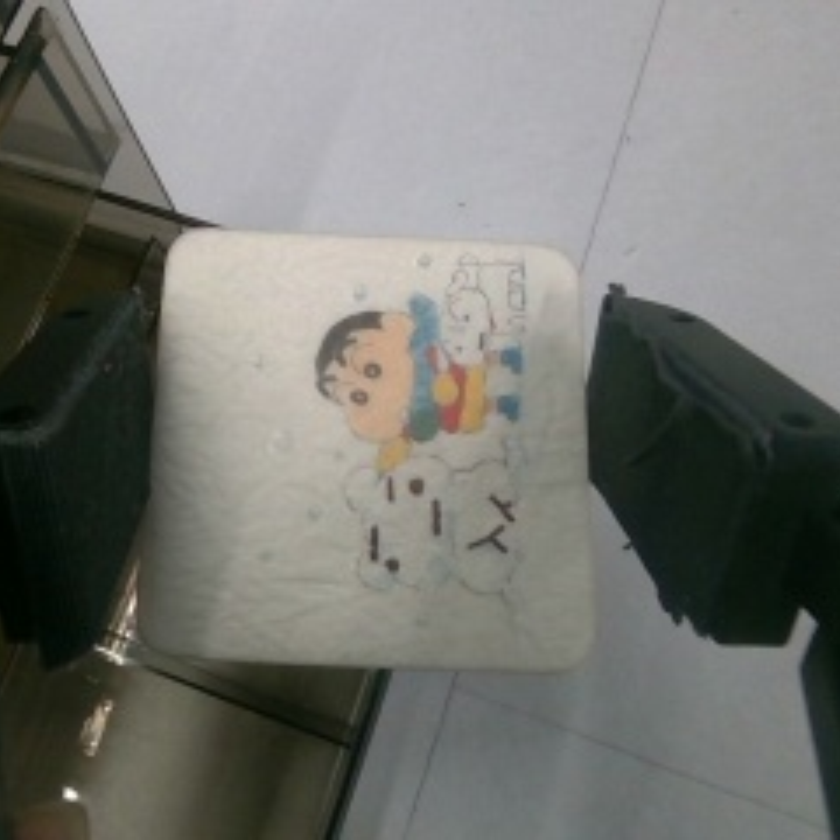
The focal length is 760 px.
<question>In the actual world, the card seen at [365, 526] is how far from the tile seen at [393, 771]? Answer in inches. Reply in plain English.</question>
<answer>Taking depth into account, the card seen at [365, 526] and the tile seen at [393, 771] are 2.8 inches apart.</answer>
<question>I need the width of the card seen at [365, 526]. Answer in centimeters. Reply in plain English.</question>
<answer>From the image, the width of the card seen at [365, 526] is estimated at 5.1 centimeters.</answer>
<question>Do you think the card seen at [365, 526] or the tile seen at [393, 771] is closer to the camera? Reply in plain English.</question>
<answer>Of the card seen at [365, 526] and the tile seen at [393, 771], the camera is closer to the card.</answer>
